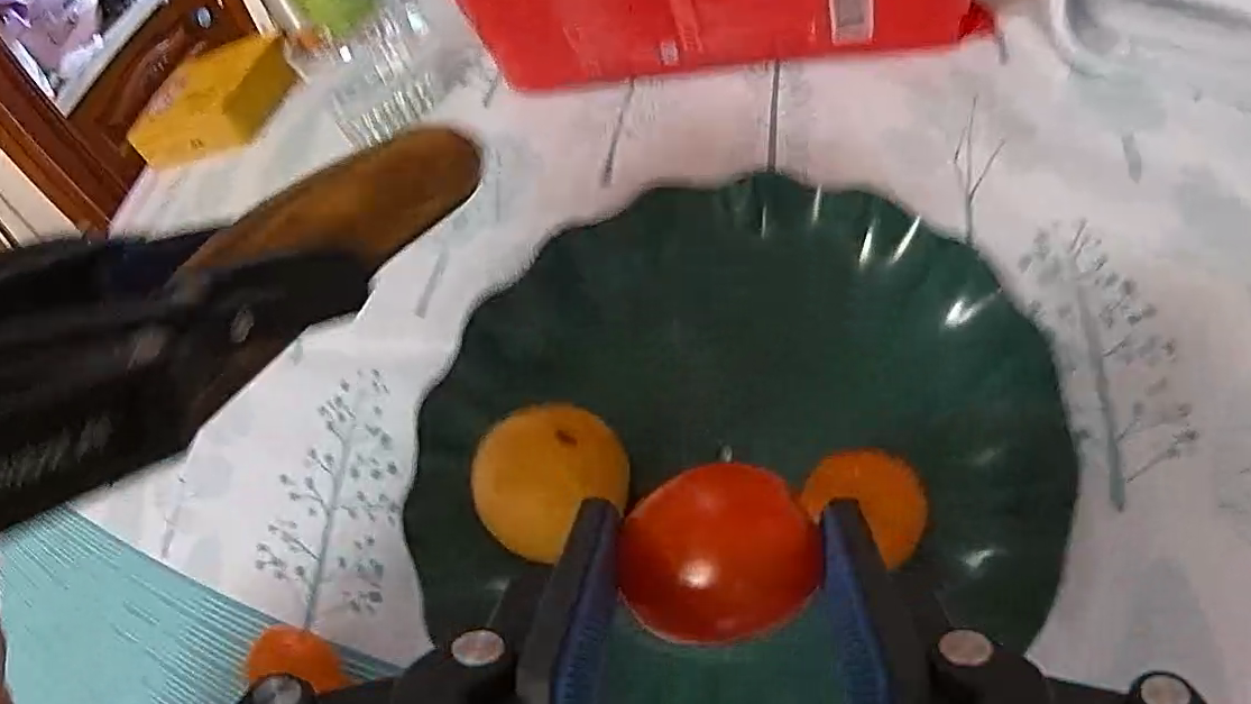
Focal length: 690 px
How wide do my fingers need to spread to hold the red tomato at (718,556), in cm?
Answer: Probably around 3.4 centimetres.
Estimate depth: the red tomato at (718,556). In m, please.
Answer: Its depth is about 0.108 metres.
